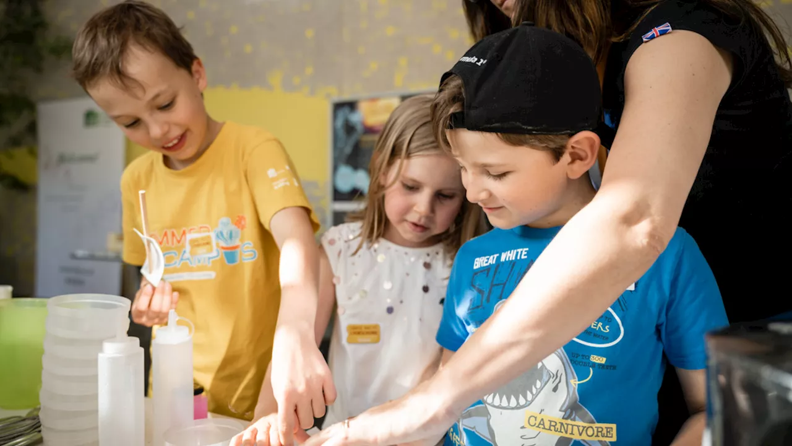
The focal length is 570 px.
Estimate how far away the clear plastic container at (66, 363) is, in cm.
91.7
